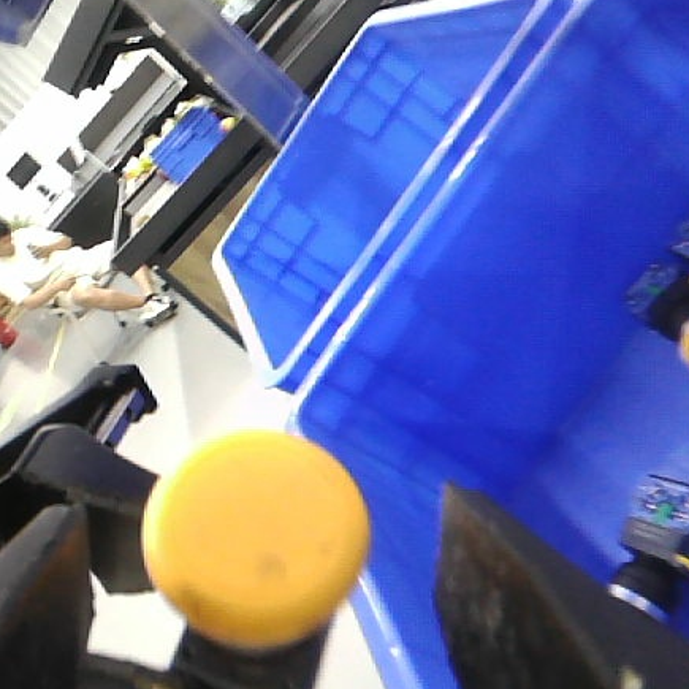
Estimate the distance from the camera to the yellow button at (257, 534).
13.0 centimeters

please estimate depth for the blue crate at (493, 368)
48.8 centimeters

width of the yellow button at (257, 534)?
3.7 centimeters

